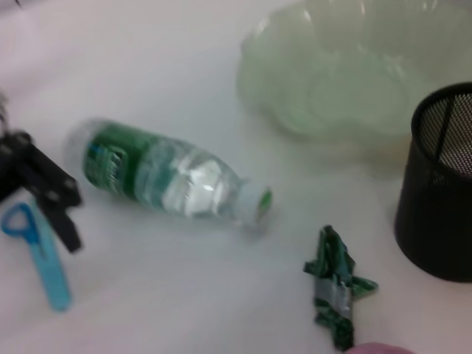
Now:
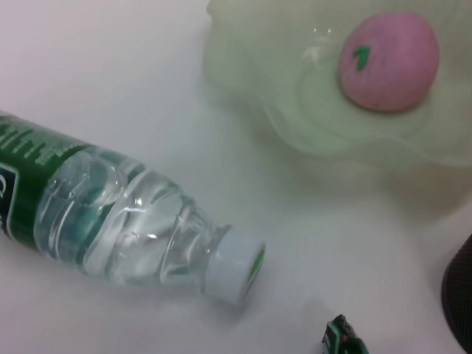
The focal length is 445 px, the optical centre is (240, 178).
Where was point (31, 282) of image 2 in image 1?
[133, 224]
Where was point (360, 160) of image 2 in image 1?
[347, 142]
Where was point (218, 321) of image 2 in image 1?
[246, 242]
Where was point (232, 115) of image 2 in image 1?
[260, 117]
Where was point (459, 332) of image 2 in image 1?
[401, 244]
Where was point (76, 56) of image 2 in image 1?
[153, 84]
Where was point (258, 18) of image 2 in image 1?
[277, 48]
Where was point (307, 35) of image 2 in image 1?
[316, 57]
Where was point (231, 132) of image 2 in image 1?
[259, 129]
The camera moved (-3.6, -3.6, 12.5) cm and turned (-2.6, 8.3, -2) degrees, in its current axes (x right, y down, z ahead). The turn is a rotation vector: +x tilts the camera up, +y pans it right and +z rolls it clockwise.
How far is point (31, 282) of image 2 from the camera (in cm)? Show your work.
Same point in image 1: (133, 224)
Lens distortion: small
Corrected for the turn = (133, 224) rotated by (2.6, -8.3, 2) degrees = (61, 200)
Parallax in y = 200 − 282 = -82 px
Pixels from centre = 200 − 178 = 22 px
Depth = (focal length × move down − pixels from centre × move ahead) / parallax = (445 × (-3.6) − 22 × 12.5) / (-82) = (-1602 − 275) / (-82) = -1877 / (-82) = 22.9 cm
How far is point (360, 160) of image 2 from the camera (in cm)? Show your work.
Same point in image 1: (347, 142)
Lens distortion: small
Corrected for the turn = (347, 142) rotated by (2.6, -8.3, 2) degrees = (282, 125)
Parallax in x = 282 − 360 = -78 px
Pixels from centre = 282 − 240 = 42 px
Depth = (focal length × move right − pixels from centre × move ahead) / parallax = (445 × (-3.6) − 42 × 12.5) / (-78) = (-1602 − 525) / (-78) = -2127 / (-78) = 27.3 cm
